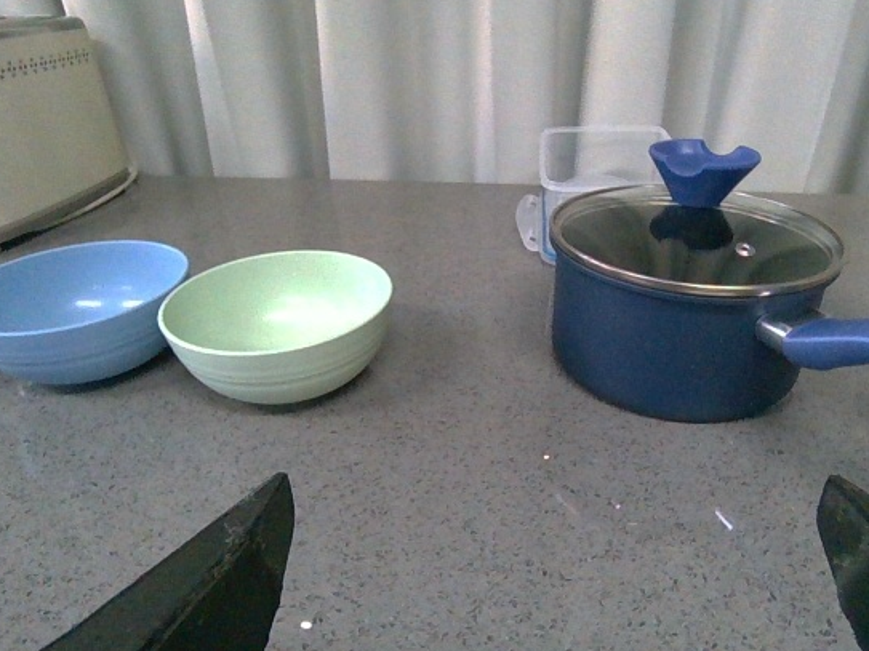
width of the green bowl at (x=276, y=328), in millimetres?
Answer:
127 mm.
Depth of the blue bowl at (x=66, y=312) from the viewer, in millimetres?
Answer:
455 mm.
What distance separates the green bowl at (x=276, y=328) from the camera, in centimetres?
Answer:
44.3 cm.
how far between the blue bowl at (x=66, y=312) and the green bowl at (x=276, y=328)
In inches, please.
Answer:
6.2 in.
